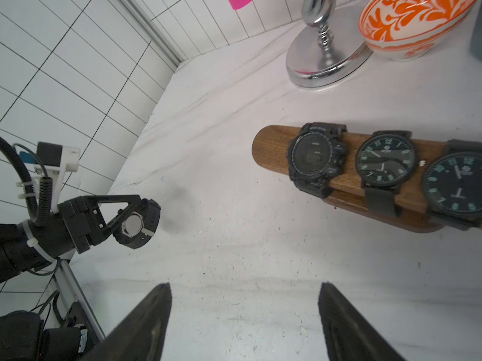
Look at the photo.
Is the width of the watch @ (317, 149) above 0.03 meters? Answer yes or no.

yes

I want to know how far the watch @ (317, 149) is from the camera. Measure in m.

roughly 0.187 meters

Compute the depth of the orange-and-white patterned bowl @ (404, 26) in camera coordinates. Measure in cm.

roughly 28.1 centimeters

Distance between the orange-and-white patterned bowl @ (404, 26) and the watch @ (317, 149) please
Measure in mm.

roughly 250 millimeters

